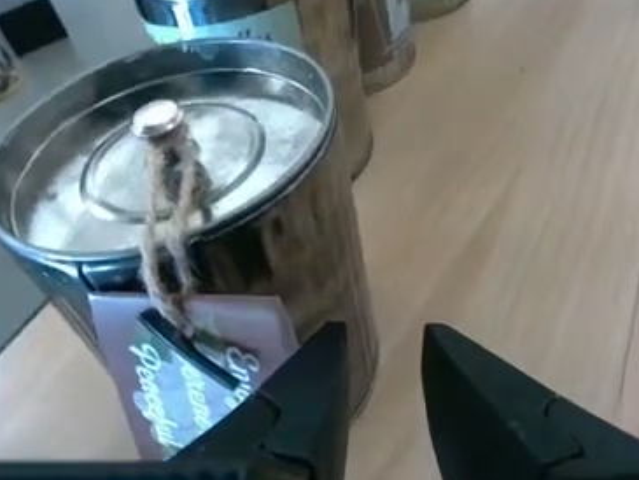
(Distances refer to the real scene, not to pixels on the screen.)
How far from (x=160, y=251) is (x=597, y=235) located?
0.523 ft

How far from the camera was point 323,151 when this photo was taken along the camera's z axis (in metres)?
0.107

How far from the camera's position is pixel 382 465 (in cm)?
15.3

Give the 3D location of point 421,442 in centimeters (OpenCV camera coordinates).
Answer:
(2.8, 5.6, 15.6)

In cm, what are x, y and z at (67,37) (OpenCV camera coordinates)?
(-126.0, -101.1, 287.1)

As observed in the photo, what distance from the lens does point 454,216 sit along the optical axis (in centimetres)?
21.3

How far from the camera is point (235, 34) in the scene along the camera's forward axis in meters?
0.177

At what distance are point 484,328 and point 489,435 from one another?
11.1 centimetres

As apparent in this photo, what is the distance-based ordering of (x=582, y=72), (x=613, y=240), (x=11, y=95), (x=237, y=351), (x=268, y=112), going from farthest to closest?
(x=11, y=95) > (x=582, y=72) > (x=613, y=240) > (x=268, y=112) > (x=237, y=351)

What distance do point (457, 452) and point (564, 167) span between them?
16.8cm

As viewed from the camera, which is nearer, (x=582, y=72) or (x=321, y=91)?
(x=321, y=91)

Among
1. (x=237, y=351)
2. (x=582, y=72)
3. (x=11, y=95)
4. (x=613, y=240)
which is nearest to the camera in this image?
(x=237, y=351)

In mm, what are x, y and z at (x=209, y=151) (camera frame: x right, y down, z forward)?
(-22, -18, 114)

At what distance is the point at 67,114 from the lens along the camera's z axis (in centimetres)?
12.8

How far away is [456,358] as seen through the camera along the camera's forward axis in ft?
0.284

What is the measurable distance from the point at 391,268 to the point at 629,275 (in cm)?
7.8

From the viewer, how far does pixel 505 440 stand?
0.066 metres

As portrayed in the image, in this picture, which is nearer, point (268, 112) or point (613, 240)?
point (268, 112)

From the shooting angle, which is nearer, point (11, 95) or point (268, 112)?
point (268, 112)

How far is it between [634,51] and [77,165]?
0.851 feet

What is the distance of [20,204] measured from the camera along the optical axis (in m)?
0.112

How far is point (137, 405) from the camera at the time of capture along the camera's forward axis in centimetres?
11.2

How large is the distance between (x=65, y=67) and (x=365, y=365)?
2.904 m
